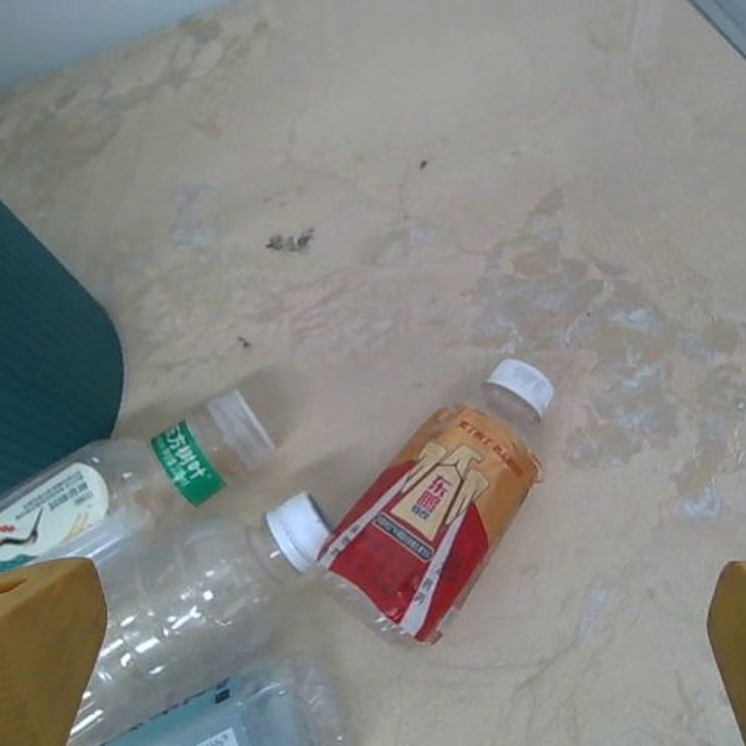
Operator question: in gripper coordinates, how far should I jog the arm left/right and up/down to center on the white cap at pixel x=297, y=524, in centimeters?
4.8 to the left / 10.7 down
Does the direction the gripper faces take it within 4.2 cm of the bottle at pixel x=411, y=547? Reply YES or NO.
NO
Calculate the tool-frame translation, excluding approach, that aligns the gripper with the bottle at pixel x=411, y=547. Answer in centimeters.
0.1 to the right / 9.8 down
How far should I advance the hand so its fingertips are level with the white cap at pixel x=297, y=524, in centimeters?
13.8
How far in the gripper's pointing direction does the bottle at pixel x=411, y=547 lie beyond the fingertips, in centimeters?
11.4
